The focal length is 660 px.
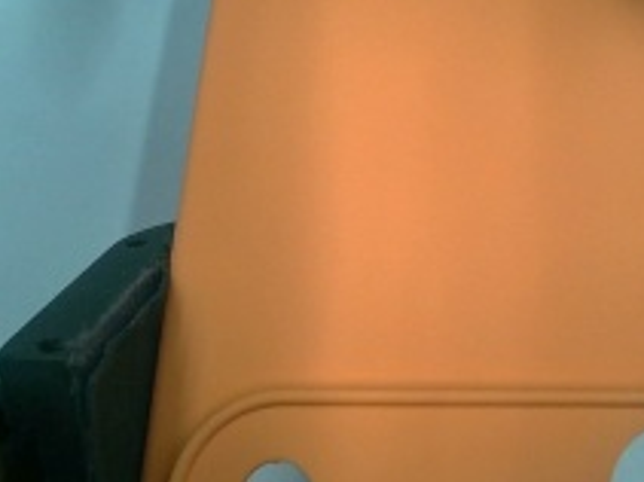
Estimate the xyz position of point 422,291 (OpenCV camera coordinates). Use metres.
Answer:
(0.011, 0.006, 0.074)

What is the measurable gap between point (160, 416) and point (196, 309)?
0.012m

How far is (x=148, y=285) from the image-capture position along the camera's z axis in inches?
3.05

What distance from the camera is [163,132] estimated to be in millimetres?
172

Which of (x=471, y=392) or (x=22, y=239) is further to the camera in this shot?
(x=22, y=239)

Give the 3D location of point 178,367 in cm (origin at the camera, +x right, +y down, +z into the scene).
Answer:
(-1.5, 1.4, 7.5)

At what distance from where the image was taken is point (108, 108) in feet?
0.574

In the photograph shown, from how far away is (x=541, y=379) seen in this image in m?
0.069

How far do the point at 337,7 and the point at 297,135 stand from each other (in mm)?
20

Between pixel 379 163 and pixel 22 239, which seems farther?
pixel 22 239

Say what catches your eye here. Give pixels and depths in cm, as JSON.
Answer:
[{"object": "case", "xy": [456, 126], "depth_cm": 8.1}]

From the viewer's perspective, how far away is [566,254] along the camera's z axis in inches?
2.93

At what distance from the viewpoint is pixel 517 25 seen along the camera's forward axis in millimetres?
86

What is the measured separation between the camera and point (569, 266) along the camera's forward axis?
74mm

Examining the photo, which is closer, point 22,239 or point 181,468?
point 181,468

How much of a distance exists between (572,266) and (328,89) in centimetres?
3.8

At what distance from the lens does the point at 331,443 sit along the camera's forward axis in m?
0.069

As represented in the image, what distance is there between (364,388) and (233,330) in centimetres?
1.6
